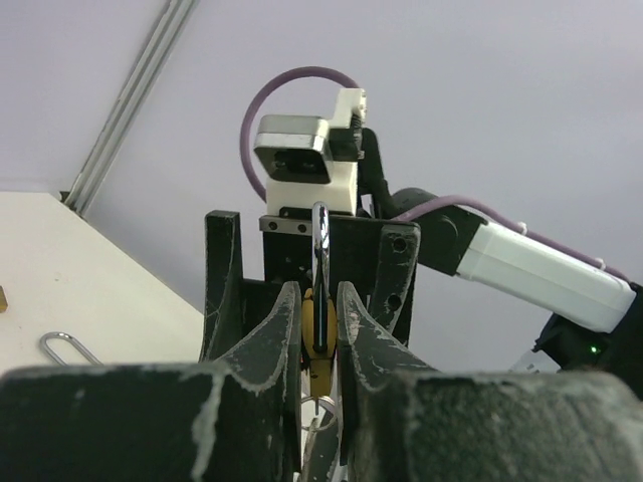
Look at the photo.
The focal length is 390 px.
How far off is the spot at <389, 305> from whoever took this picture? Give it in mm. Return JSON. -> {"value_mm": 223}
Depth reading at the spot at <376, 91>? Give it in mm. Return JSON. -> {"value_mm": 714}
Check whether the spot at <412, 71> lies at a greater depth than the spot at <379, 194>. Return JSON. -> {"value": true}
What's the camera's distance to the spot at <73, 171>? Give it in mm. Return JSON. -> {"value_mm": 818}
